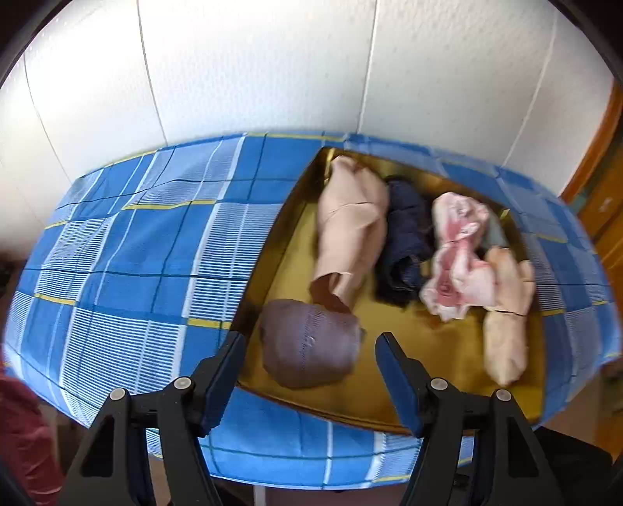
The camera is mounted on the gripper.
Work out how far point (271, 89) is from the camera's viewpoint. approximately 0.333 m
Find the distance between point (312, 463) and the camera. approximately 0.140 m
At which pixel can you see the gold tray, and how far away, in metres? (272, 272), 0.217 m
